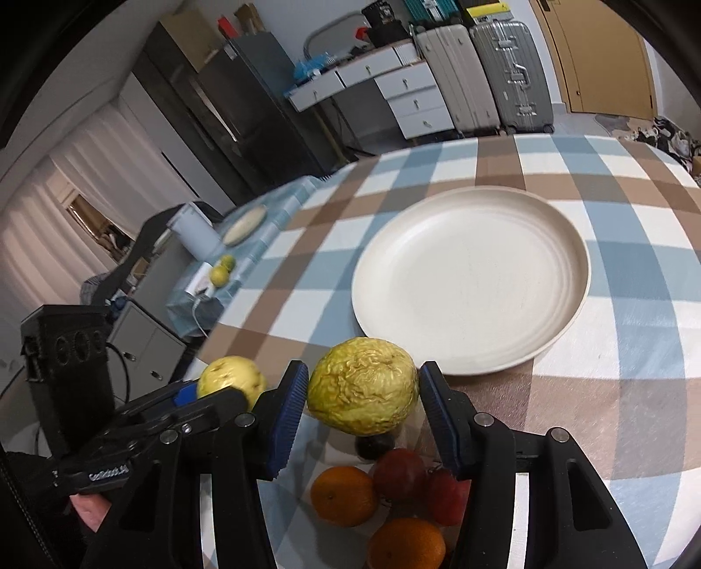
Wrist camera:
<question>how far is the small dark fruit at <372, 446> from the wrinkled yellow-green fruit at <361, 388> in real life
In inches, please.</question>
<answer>2.9 in</answer>
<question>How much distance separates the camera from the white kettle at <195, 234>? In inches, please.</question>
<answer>37.8 in</answer>
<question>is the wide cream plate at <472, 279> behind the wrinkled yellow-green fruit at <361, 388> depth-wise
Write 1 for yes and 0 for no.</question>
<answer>1</answer>
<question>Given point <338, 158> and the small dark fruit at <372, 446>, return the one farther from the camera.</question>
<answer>Point <338, 158></answer>
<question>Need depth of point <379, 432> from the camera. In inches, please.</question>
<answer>4.5 in</answer>
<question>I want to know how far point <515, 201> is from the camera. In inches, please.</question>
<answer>8.9 in</answer>
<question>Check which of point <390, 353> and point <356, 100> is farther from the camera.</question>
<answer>Point <356, 100></answer>
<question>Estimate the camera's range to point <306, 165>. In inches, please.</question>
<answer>89.6 in</answer>
